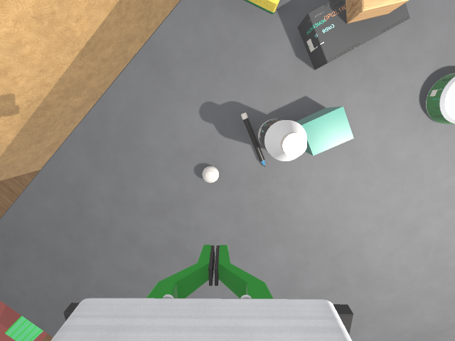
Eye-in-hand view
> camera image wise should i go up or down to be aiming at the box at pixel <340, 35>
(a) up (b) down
a
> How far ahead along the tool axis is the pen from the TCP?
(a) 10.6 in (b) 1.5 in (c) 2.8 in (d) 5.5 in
a
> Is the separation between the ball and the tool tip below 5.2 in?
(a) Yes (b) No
b
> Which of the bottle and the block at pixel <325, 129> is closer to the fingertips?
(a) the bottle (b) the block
a
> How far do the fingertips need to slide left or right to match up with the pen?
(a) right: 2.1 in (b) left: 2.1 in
a
